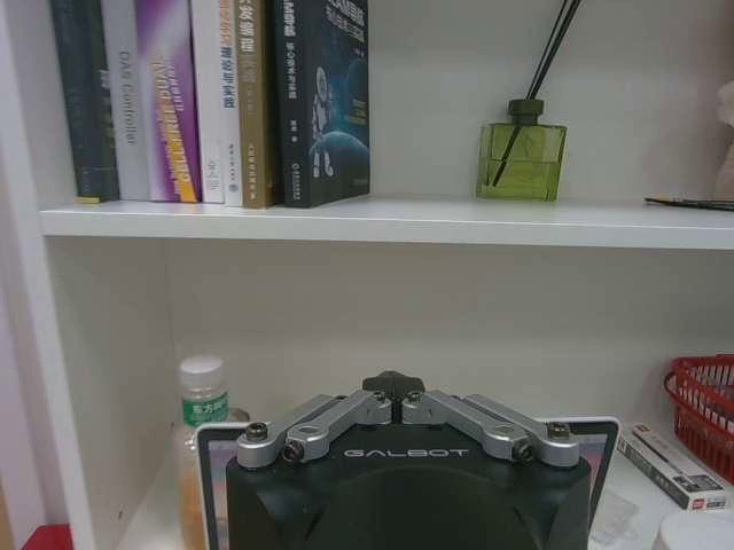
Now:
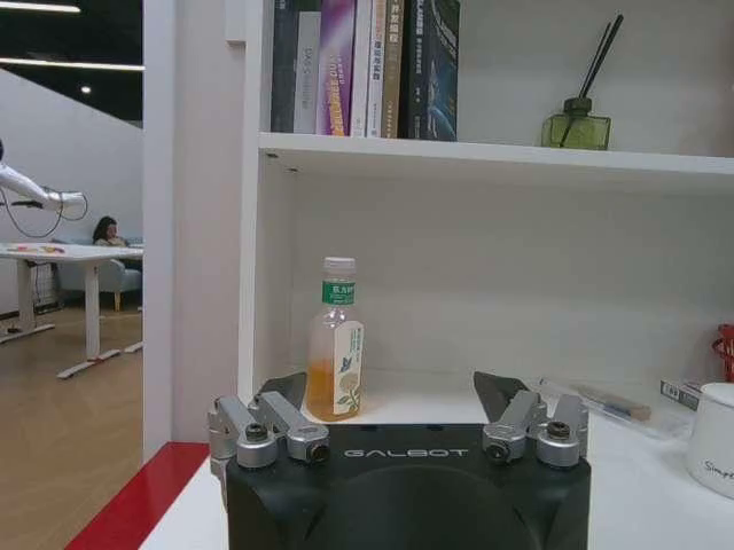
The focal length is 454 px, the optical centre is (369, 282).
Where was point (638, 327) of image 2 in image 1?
[586, 364]
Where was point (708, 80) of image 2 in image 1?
[687, 69]
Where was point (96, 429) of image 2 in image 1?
hidden
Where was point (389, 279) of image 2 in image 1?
[295, 326]
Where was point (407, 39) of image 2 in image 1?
[273, 42]
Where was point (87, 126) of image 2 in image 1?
out of view
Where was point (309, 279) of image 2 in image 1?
[193, 331]
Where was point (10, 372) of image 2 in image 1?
out of view
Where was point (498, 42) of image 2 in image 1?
[423, 15]
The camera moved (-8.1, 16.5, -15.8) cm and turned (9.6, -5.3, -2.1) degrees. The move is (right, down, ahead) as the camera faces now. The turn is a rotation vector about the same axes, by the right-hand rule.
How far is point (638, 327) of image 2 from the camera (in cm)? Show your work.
Match in image 1: (586, 364)
Lens distortion: small
Without the rotation = (586, 364) rotated by (-9.6, 5.3, 2.1) degrees = (648, 462)
Parallax in y = 462 - 327 = 135 px
Pixels from centre = 462 - 282 = 180 px
Depth = (focal length × move down - pixels from centre × move ahead) / parallax = (454 × 16.5 - 180 × (-15.8)) / 135 = (7491 - (-2844)) / 135 = 10335 / 135 = 76.6 cm
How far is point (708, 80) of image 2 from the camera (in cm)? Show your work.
Match in image 1: (687, 69)
Lens distortion: small
Without the rotation = (687, 69) rotated by (-9.6, 5.3, 2.1) degrees = (738, 157)
Parallax in y = 157 - 80 = 77 px
Pixels from centre = 157 - 282 = -125 px
Depth = (focal length × move down - pixels from centre × move ahead) / parallax = (454 × 16.5 - (-125) × (-15.8)) / 77 = (7491 - 1975) / 77 = 5516 / 77 = 71.6 cm
